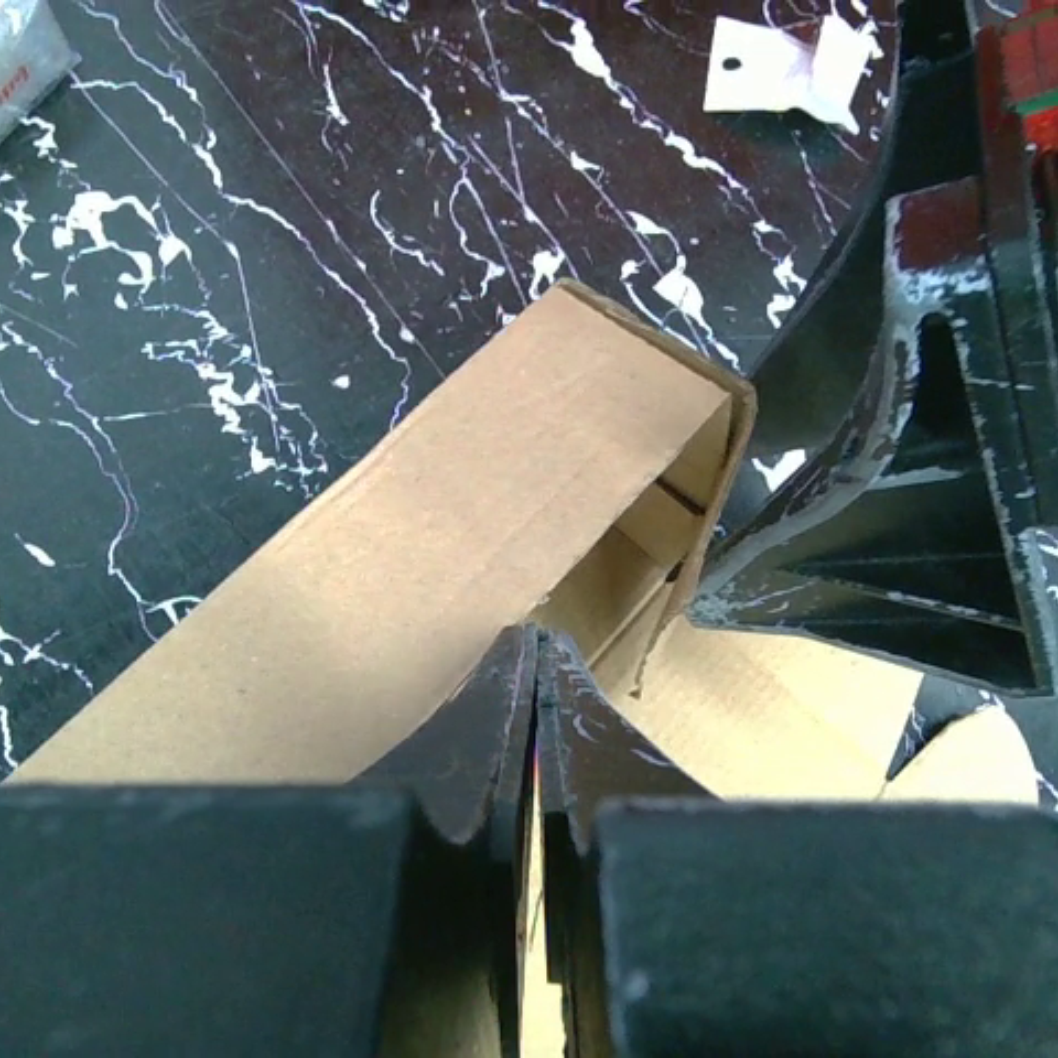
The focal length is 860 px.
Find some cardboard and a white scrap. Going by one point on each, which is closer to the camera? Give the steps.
Cardboard: at (554, 486), depth ≈ 16.7 cm
White scrap: at (765, 67), depth ≈ 33.7 cm
Comparison: 16.7 < 33.7
Closer to the camera: cardboard
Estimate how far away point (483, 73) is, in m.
0.320
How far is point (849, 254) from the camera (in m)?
0.184
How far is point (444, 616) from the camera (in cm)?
15.7
